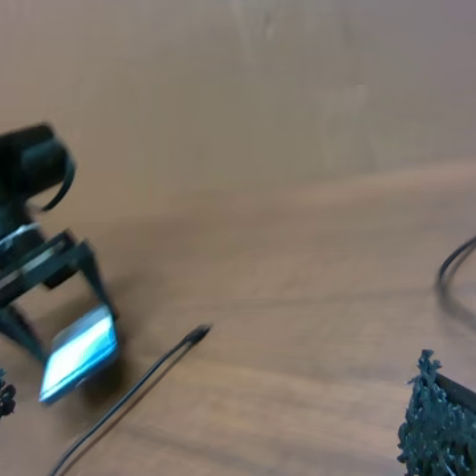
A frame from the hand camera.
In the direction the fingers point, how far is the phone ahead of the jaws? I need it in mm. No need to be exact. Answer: 238
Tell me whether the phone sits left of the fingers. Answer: Yes
